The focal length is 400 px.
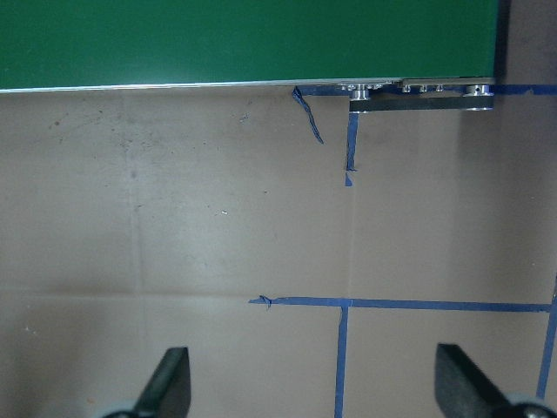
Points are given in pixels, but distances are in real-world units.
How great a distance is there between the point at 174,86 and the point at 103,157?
0.489 ft

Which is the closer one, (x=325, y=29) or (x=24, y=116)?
(x=325, y=29)

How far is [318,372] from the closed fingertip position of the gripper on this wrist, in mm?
362

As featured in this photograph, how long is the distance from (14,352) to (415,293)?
50.9cm

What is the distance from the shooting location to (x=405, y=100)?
0.359 m

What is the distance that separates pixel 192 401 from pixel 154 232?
22.4 centimetres

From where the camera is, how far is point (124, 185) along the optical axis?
0.458m

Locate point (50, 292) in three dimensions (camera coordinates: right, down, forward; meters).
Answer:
(-0.286, 0.105, 0.493)

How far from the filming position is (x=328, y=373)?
0.490 metres

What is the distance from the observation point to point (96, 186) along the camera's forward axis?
46.0cm

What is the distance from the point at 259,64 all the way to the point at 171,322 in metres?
0.321

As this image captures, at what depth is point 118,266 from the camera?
1.573 feet

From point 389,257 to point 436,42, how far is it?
0.228m

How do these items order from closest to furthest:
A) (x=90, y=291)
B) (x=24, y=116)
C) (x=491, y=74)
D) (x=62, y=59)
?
(x=491, y=74) < (x=62, y=59) < (x=24, y=116) < (x=90, y=291)

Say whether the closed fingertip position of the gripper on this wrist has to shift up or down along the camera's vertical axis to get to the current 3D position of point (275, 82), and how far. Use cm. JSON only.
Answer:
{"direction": "up", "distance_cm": 16.9}

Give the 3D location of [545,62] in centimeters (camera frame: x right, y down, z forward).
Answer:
(26.2, -14.5, 40.1)

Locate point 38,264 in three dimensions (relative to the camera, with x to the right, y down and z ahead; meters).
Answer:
(-0.297, 0.070, 0.486)

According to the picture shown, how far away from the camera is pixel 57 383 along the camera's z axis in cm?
52.1

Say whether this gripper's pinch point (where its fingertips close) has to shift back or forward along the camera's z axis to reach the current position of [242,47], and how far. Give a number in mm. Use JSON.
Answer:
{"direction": "forward", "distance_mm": 192}

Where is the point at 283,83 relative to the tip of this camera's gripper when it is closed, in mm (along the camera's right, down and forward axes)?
(-11, -169, 198)

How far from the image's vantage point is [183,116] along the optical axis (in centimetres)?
43.7

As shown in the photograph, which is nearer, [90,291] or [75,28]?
[75,28]

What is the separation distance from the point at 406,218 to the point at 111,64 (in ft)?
1.094

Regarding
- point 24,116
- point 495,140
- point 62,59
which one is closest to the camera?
point 62,59

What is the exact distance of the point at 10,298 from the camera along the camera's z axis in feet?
1.635

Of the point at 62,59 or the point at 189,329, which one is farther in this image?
the point at 189,329

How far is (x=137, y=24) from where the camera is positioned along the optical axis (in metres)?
0.353
